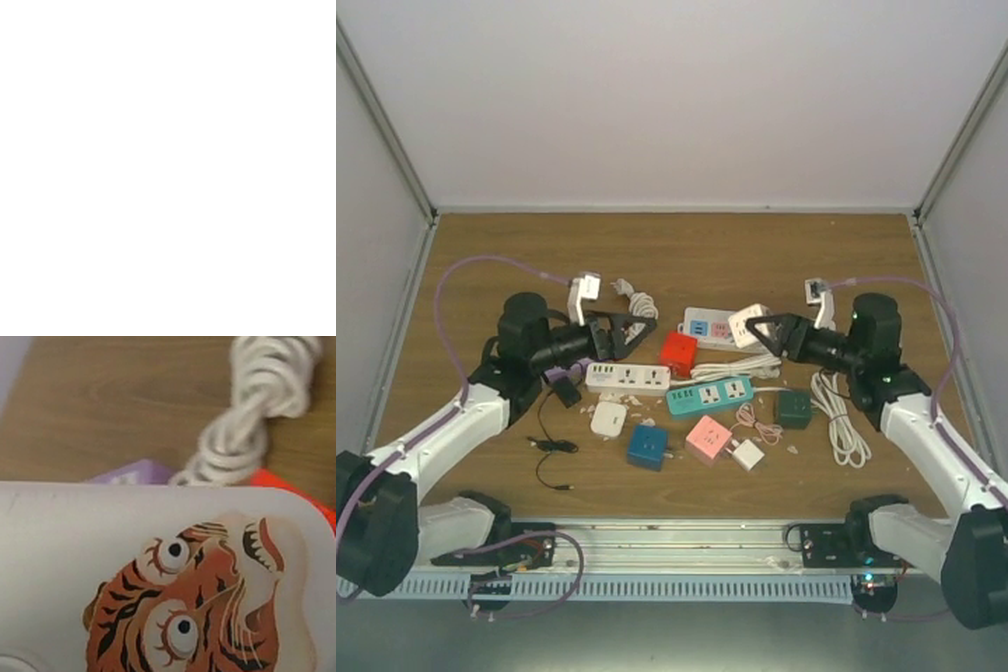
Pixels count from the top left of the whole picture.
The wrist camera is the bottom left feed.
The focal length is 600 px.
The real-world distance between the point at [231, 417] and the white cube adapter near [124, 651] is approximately 30.7 cm.
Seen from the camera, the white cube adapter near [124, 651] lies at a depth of 7.2 cm.
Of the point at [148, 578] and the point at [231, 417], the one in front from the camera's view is the point at [148, 578].
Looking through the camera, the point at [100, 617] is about 7.3 cm away.
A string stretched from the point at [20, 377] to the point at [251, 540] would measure 73.6 cm.
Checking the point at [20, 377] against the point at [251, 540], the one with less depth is the point at [251, 540].
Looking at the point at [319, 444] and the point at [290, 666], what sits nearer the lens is the point at [290, 666].
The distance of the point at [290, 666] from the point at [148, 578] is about 2.0 cm.
